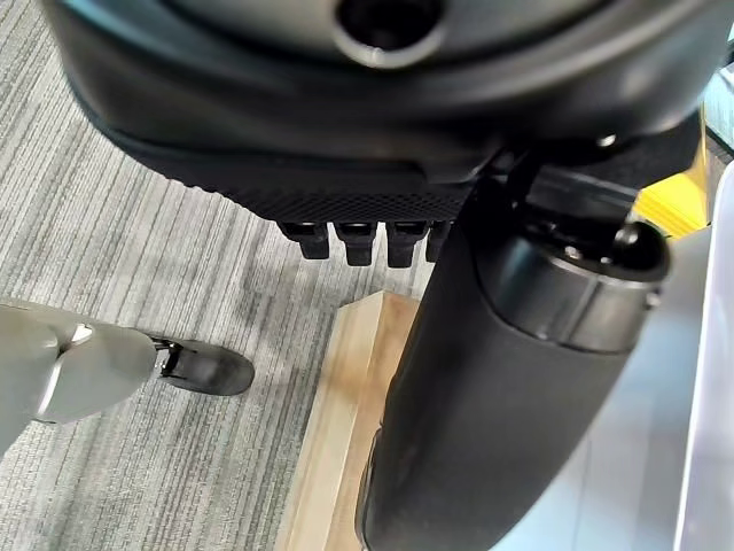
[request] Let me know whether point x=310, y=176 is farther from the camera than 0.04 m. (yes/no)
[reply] Yes
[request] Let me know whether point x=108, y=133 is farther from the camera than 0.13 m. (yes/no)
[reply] No
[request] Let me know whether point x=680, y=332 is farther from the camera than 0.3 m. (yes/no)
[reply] No
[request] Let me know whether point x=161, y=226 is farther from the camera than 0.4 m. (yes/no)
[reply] Yes
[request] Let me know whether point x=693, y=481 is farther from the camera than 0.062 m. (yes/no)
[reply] Yes
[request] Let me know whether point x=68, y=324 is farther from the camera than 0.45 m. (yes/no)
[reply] No
